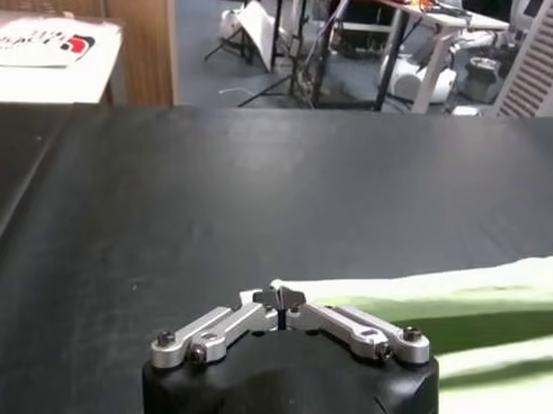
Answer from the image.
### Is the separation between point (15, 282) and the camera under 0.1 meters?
No

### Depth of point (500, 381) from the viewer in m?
0.278 meters

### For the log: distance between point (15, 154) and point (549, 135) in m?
0.879 meters

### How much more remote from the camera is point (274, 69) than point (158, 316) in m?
2.880 meters

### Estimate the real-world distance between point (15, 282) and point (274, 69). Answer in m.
3.142 meters

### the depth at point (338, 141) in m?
0.580 meters

